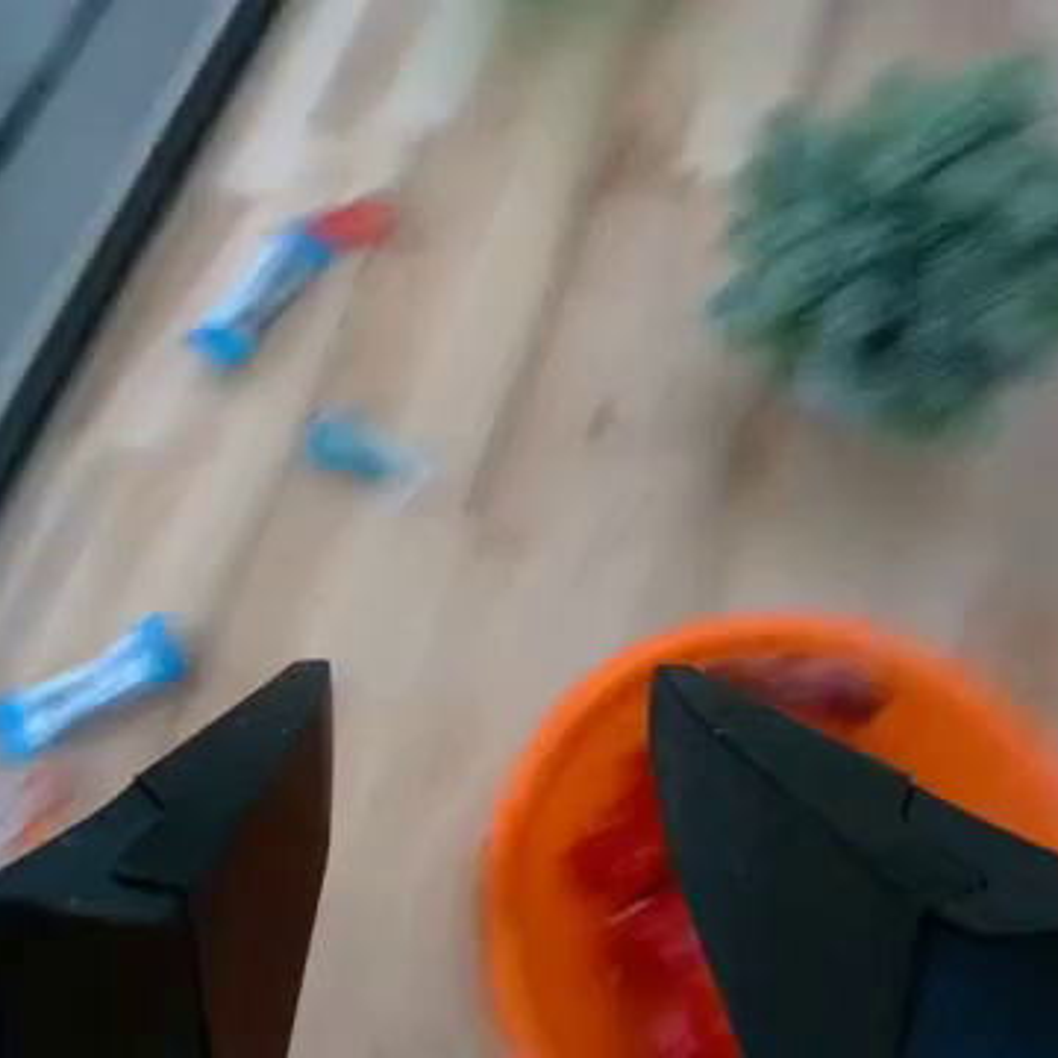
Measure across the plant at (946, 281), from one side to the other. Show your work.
Physical span ~ 11.9 cm
Edges: (824, 117), (1020, 381)
Apparent span = sqrt((1020 - 824)**2 + (381 - 117)**2) = 329 px
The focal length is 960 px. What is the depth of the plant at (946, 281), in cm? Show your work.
Distance from the camera = focal length * physical span / apparent span = 960 * 11.9 / 329 = 34.7 cm
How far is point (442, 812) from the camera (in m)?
0.401
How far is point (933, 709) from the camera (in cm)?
27.2
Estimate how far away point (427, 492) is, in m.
0.458
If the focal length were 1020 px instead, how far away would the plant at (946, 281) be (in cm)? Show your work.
Distance from the camera = focal length * physical span / apparent span = 1020 * 11.9 / 329 = 36.9 cm
